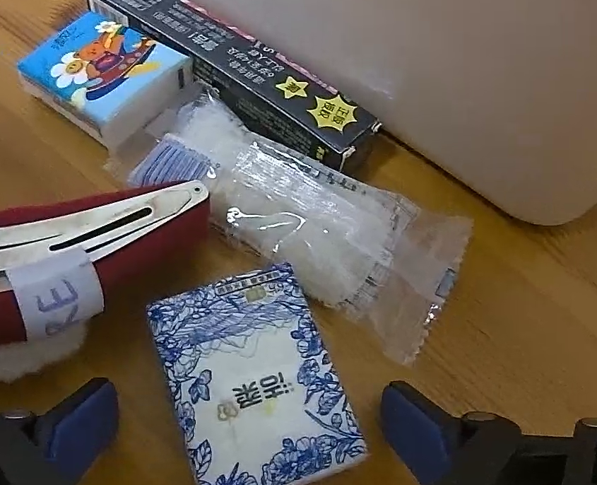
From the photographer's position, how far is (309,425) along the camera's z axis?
14.2 cm

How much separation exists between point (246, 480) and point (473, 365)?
83mm

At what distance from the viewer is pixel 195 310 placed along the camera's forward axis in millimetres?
155

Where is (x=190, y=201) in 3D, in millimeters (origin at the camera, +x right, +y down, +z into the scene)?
(-31, -12, 154)

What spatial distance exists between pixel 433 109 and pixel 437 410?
0.11 m

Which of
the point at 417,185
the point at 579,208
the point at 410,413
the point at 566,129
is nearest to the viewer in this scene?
the point at 410,413

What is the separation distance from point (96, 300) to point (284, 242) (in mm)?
65

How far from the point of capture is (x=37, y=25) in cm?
23.9

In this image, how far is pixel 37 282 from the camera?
0.12 metres

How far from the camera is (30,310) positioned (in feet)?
0.40

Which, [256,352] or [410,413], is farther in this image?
[256,352]

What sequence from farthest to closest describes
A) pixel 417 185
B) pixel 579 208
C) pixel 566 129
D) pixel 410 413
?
pixel 417 185 > pixel 579 208 > pixel 566 129 > pixel 410 413

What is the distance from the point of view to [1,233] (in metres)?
0.13

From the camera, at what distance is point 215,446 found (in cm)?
13.6

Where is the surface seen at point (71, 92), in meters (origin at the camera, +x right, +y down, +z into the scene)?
(-0.082, -0.056, 0.178)

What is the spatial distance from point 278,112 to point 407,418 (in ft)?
0.37

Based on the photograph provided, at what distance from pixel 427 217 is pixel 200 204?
7.7 cm

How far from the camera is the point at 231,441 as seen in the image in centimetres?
13.7

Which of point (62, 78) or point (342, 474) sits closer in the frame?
point (342, 474)

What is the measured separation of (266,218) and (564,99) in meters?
0.10

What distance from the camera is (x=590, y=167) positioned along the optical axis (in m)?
0.15

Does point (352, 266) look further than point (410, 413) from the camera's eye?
Yes

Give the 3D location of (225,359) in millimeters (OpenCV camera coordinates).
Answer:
(-20, 33, 148)
